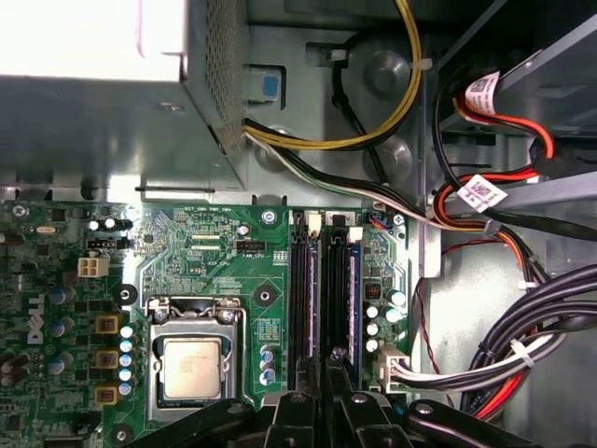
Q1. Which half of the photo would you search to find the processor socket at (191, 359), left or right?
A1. left

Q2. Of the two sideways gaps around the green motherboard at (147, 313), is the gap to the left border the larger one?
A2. no

